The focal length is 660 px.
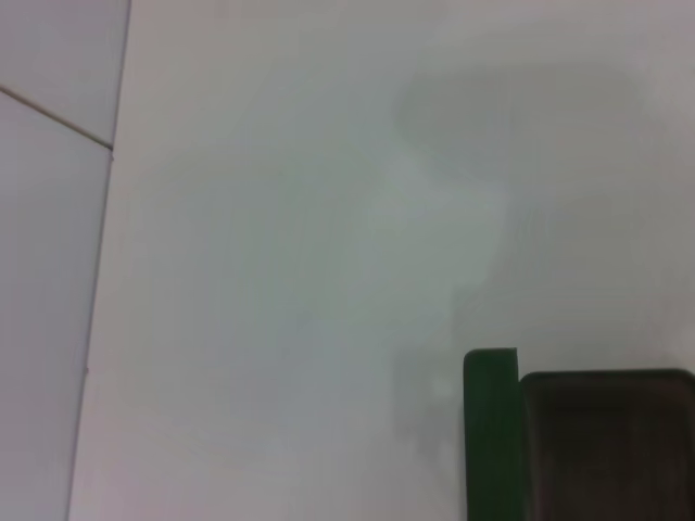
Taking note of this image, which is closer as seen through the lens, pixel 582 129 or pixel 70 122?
pixel 582 129

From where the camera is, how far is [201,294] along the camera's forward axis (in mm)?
374

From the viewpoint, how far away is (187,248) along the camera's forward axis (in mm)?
386

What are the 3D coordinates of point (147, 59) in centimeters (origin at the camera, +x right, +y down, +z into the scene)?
(-12.8, -13.6, 44.1)

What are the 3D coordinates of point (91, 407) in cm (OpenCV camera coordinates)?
(-14.6, 8.5, 39.2)

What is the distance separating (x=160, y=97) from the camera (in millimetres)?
428

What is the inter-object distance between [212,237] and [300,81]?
4.01 inches

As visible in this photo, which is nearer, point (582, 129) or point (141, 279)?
point (582, 129)

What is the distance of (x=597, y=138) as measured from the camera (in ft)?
0.99

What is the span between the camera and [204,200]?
0.39 meters

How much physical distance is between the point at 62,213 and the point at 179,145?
0.08 metres

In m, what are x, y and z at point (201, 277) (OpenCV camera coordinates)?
(-0.079, 0.008, 0.375)

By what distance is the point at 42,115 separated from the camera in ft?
1.24

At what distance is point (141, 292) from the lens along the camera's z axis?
0.39 m

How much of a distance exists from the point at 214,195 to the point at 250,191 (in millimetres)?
25

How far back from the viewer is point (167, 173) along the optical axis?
40.8 cm

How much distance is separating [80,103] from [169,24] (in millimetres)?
83

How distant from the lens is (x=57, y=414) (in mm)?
375

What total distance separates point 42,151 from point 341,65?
0.17 m

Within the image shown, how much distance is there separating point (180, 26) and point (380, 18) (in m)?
0.15
